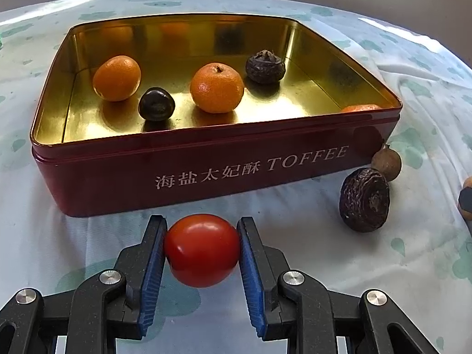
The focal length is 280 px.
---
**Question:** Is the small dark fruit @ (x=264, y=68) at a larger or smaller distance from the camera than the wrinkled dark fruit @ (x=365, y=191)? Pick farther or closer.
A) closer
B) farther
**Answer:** B

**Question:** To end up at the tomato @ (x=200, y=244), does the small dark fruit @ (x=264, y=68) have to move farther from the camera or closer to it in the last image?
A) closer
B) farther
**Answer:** A

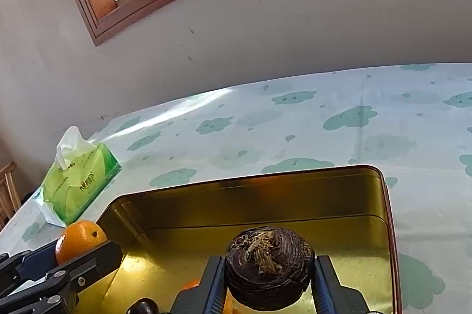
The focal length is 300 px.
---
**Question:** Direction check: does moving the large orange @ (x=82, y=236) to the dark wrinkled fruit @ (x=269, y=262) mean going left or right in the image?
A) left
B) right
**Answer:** B

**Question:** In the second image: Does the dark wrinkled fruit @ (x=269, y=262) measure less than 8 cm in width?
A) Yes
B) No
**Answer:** A

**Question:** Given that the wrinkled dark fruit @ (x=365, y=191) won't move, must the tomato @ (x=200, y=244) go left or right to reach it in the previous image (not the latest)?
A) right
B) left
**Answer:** A

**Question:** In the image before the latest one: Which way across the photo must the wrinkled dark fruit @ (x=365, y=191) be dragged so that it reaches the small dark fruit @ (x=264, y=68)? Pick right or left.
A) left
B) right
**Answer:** A

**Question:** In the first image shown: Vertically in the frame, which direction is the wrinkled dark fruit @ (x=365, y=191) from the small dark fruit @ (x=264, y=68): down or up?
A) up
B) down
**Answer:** B

